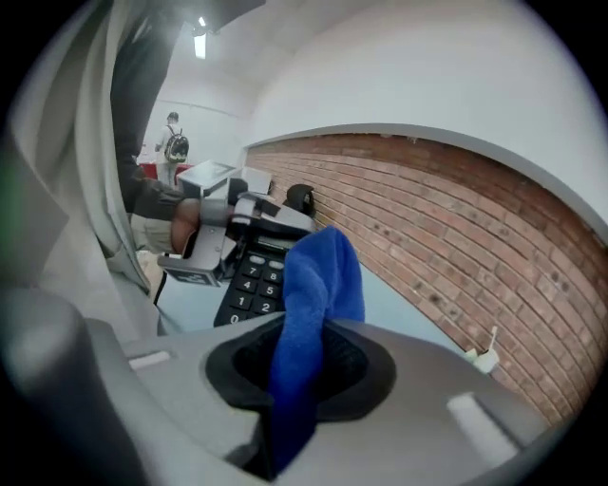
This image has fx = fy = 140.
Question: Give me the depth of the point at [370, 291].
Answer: It's 0.538 m away.

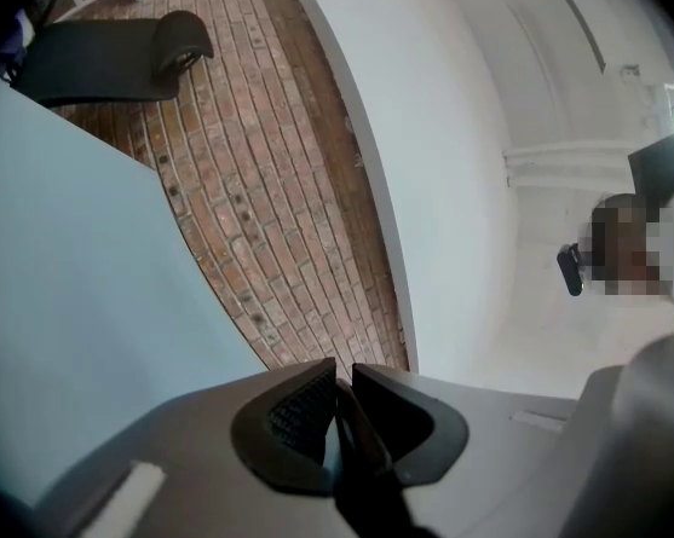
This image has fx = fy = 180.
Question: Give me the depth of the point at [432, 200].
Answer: It's 0.697 m away.

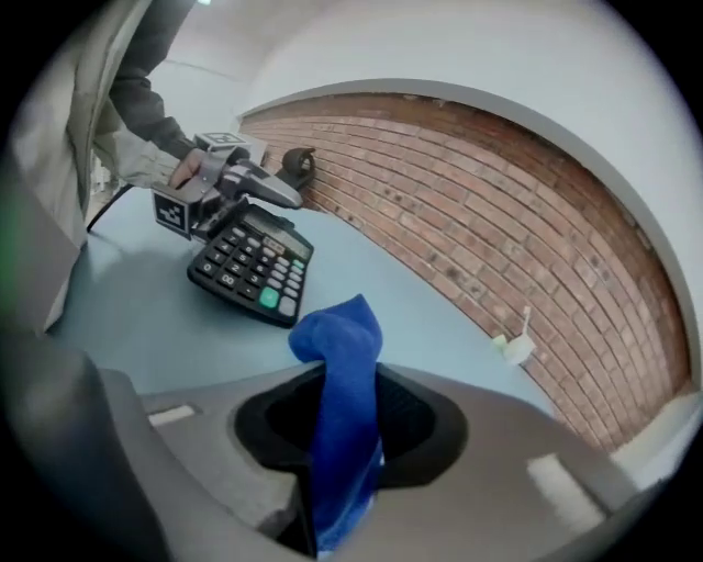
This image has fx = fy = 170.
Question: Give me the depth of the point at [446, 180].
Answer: It's 0.506 m away.

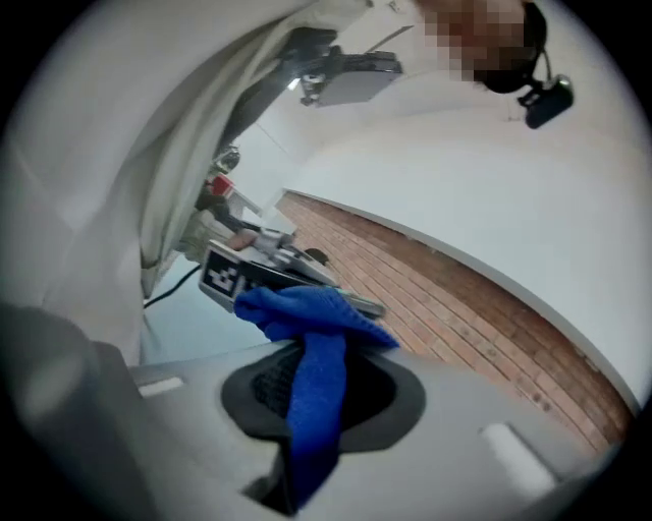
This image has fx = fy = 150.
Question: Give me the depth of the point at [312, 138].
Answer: It's 3.413 m away.

